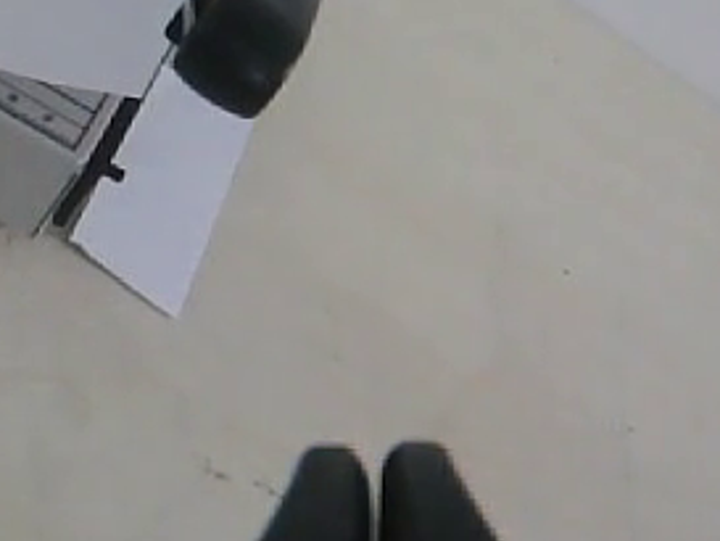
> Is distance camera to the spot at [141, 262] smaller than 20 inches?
yes
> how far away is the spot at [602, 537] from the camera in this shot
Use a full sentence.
From the lens, the spot at [602, 537] is about 16.4 inches away.
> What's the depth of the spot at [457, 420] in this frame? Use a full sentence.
The depth at the spot at [457, 420] is 16.2 inches.
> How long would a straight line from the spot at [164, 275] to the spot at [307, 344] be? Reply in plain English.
Straight-line distance, the spot at [164, 275] to the spot at [307, 344]: 1.9 inches.
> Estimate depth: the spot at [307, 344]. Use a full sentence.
The estimated depth of the spot at [307, 344] from the camera is 15.6 inches.
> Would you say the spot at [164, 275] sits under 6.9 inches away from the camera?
no
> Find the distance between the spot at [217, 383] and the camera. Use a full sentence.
The camera sees the spot at [217, 383] at a depth of 14.4 inches.
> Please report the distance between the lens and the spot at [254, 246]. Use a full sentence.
The depth at the spot at [254, 246] is 16.1 inches.
